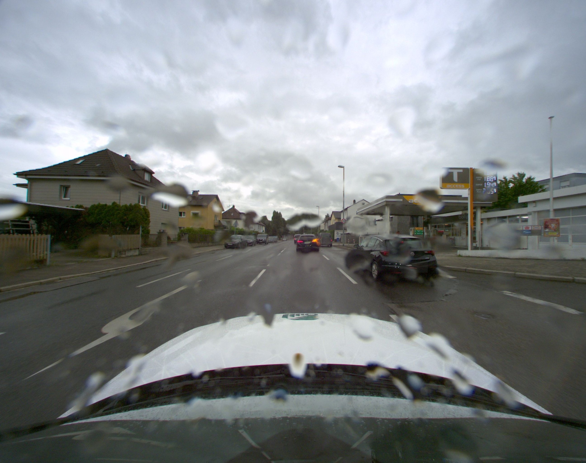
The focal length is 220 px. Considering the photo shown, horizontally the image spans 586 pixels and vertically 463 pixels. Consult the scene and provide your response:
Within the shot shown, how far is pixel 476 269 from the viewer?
7.49 meters

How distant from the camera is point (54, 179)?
19.4m

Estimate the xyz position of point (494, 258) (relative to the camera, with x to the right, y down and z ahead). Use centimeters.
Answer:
(983, 136, 1092)

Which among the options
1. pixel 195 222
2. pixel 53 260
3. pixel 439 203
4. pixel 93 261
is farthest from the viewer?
pixel 195 222

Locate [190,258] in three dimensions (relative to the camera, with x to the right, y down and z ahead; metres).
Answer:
(-6.64, 1.73, 13.60)

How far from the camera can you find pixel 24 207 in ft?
36.4

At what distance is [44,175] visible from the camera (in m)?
19.1

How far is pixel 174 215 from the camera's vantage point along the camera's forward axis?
28259 mm

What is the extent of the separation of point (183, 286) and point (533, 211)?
25.0 meters

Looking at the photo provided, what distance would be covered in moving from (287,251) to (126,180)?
15888 mm

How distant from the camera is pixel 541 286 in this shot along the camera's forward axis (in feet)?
18.1

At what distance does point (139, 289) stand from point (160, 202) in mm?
22851

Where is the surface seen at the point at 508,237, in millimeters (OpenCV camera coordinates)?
(18429, 625, 19128)

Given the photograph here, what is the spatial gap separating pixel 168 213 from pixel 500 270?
3000cm

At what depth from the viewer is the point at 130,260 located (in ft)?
37.8

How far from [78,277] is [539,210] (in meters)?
28.5

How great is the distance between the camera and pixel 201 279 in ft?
24.5

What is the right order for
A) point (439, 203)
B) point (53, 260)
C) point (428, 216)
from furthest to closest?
point (428, 216), point (439, 203), point (53, 260)

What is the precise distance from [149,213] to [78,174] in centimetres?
1039

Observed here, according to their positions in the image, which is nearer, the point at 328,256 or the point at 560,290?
the point at 560,290

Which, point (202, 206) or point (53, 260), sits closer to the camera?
point (53, 260)

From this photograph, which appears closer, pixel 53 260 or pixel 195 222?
pixel 53 260

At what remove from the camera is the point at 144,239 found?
1463cm
